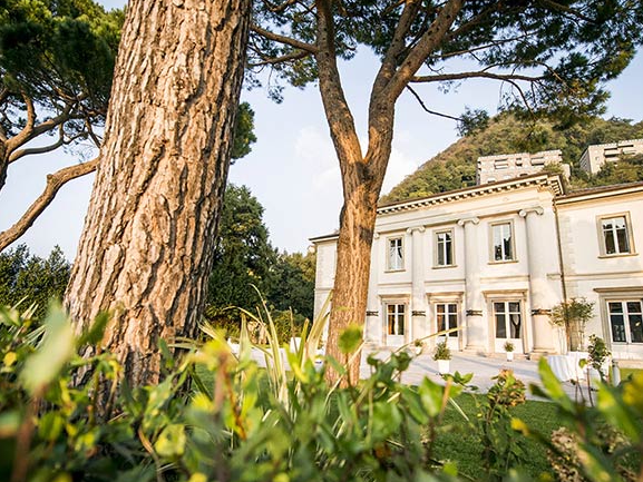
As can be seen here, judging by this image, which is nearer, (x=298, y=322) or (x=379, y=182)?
(x=379, y=182)

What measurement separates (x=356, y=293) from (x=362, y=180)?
1.13 meters

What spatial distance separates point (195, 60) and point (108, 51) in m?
8.13

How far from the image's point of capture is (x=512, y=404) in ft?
4.33

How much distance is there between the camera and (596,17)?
179 inches

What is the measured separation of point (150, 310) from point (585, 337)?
15692mm

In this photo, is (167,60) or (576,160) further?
(576,160)

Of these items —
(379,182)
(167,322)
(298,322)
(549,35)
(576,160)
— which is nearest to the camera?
(167,322)

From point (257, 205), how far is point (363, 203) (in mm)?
13116

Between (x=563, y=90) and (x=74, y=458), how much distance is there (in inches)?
247

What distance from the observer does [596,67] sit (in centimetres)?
483

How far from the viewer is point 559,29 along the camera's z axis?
4.82 meters

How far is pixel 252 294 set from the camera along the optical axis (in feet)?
43.5

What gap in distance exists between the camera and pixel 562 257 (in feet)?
46.0

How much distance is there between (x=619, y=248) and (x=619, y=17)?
38.8 ft

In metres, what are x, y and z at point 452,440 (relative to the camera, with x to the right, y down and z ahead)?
(1.19, 1.82, 3.19)

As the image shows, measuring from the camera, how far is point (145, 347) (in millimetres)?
923

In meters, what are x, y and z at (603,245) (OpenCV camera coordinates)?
(10.50, 0.21, 13.50)

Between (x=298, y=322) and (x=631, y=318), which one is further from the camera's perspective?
(x=298, y=322)

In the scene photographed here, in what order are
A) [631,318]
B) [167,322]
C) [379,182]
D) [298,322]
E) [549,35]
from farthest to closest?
[298,322]
[631,318]
[549,35]
[379,182]
[167,322]

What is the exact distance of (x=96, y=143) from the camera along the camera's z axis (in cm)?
971

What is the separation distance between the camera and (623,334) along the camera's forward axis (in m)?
12.5

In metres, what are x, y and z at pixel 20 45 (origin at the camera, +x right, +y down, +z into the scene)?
(-5.84, -3.78, 7.16)
